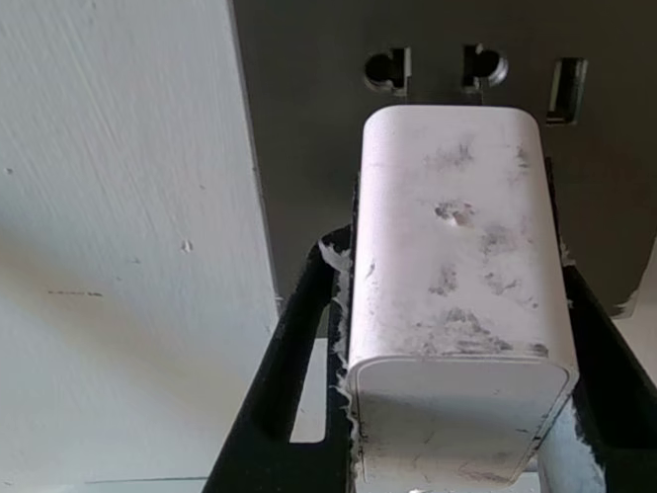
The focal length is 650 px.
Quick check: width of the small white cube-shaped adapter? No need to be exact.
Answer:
That'd be about 1 inch.
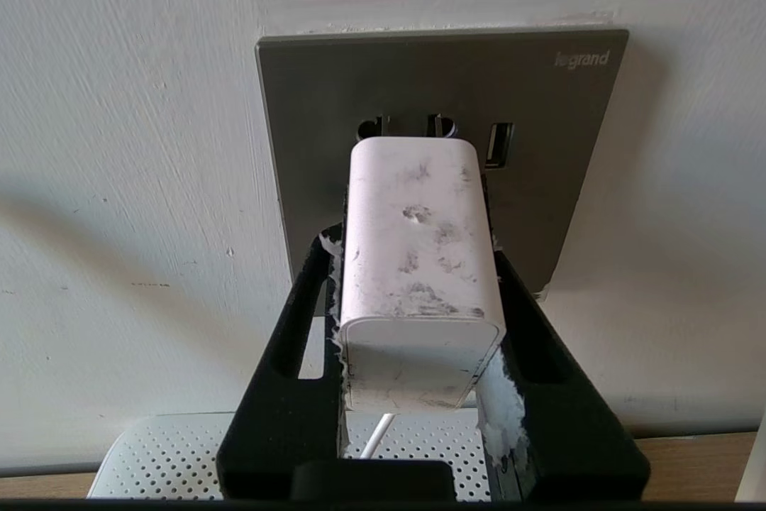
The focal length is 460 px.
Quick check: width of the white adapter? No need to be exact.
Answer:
That'd be about 1 inch.
